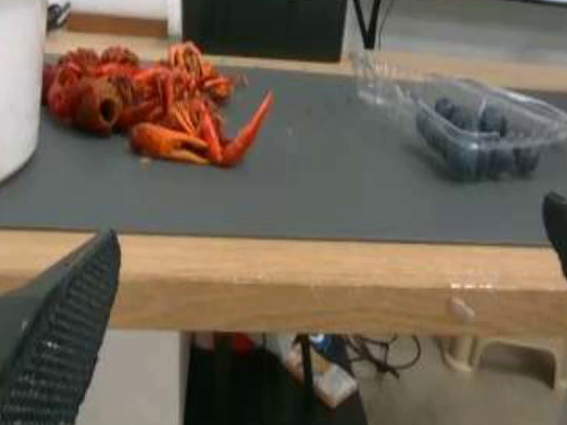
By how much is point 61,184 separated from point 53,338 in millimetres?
224

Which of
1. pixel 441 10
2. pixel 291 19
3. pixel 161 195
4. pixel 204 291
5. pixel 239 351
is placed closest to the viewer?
pixel 204 291

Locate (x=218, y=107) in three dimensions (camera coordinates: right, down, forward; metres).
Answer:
(-0.058, -0.071, 0.458)

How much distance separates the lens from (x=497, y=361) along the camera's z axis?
1.602 meters

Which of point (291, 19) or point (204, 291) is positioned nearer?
point (204, 291)

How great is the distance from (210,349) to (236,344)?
72 mm

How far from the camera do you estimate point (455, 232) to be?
287 mm

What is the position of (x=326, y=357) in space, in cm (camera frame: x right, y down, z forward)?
(11.4, 28.9, 136.9)

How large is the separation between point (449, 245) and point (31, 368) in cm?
23.5

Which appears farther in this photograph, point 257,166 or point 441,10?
point 441,10

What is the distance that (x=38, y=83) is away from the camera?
0.306 metres

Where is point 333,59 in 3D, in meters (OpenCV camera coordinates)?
(0.072, -0.164, 0.724)

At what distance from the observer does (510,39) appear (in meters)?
2.830

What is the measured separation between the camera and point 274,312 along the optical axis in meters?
0.238

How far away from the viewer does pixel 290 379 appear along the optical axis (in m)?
1.312

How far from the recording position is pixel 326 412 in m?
1.239

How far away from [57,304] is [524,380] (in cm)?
168.1

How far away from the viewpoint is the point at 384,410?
1.380 metres

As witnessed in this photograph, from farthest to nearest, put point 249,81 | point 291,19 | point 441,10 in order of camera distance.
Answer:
point 441,10, point 291,19, point 249,81

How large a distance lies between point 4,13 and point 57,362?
0.212m

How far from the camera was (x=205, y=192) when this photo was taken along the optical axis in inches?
11.98

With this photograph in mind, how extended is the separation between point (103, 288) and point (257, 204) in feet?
0.627

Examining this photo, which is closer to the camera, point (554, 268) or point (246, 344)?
point (554, 268)
